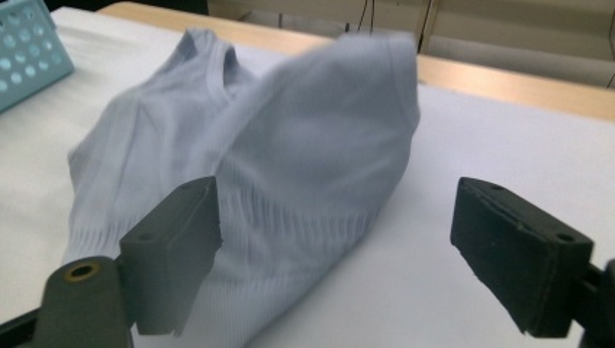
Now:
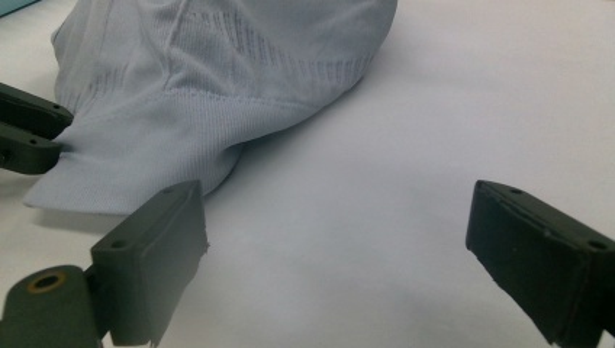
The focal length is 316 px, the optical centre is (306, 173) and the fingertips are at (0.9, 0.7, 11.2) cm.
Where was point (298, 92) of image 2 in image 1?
[310, 259]
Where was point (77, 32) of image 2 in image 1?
[95, 159]
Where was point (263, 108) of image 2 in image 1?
[277, 288]
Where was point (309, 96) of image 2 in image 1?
[321, 261]
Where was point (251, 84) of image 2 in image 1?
[266, 262]
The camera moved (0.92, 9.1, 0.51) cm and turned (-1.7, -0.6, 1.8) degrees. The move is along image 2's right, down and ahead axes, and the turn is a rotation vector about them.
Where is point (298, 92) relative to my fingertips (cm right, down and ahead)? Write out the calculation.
Match in image 1: (310, 259)
Lens distortion: small
With the camera's turn undone = (310, 259) rotated by (1.7, 0.6, -1.8) degrees = (316, 249)
Shift in y = 249 - 92 = 157 px
Pixels from centre = 249 - 173 = 76 px
Depth = (focal length * move down - pixels from centre * move ahead) / shift = (316 * 9.1 - 76 * 0.51) / 157 = (2875.6 - 38.76) / 157 = 2836.84 / 157 = 18.1 cm
Right of the camera = (x - centre x) * depth / focal length = (298 - 306) * 18.1 / 316 = -0.5 cm
Down from the camera = (y - centre y) * depth / focal length = (92 - 173) * 18.1 / 316 = -4.6 cm
Offset = (right, down, depth) - fingertips = (-0.5, -4.6, 18.1) - (0.9, 0.7, 11.2) = (-1.4, -5.3, 6.9) cm
Between the fingers? no
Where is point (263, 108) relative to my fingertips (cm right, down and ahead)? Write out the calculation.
Match in image 1: (277, 288)
Lens distortion: small
With the camera's turn undone = (277, 288) rotated by (1.7, 0.6, -1.8) degrees = (284, 278)
Shift in y = 278 - 108 = 170 px
Pixels from centre = 278 - 173 = 105 px
Depth = (focal length * move down - pixels from centre * move ahead) / shift = (316 * 9.1 - 105 * 0.51) / 170 = (2875.6 - 53.55) / 170 = 2822.05 / 170 = 16.6 cm
Right of the camera = (x - centre x) * depth / focal length = (263 - 306) * 16.6 / 316 = -2.3 cm
Down from the camera = (y - centre y) * depth / focal length = (108 - 173) * 16.6 / 316 = -3.4 cm
Offset = (right, down, depth) - fingertips = (-2.3, -3.4, 16.6) - (0.9, 0.7, 11.2) = (-3.2, -4.1, 5.4) cm
Between the fingers? no
